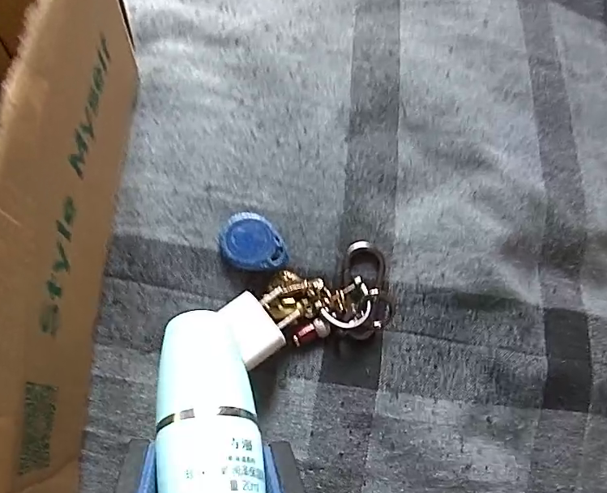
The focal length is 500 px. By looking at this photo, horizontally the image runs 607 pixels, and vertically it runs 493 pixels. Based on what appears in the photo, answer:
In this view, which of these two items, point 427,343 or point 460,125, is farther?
point 460,125

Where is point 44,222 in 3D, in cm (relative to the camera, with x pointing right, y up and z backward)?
(-8.3, 1.0, -14.7)

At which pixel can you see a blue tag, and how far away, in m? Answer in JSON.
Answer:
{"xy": [253, 243], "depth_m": 0.231}

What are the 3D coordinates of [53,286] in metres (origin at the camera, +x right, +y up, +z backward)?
(-0.086, -0.012, -0.157)

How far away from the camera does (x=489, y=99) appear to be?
0.906 feet

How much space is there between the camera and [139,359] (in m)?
0.21

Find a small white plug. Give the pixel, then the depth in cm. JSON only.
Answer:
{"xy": [255, 328], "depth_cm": 20.6}

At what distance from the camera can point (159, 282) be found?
225mm

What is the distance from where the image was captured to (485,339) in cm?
23.2

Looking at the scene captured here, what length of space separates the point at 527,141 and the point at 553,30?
11.5 centimetres

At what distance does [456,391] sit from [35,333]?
18.4 cm

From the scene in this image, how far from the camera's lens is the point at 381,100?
26.7 cm

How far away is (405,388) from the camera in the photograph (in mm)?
221

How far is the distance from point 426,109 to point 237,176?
4.45 inches

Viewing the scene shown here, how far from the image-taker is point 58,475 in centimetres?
16.3

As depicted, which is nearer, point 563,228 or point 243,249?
point 243,249

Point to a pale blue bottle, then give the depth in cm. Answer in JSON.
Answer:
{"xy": [211, 471], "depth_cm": 9.8}

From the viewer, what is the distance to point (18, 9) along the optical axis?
7.81 inches

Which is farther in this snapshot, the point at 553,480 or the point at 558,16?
the point at 558,16

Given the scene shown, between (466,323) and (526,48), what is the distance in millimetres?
196
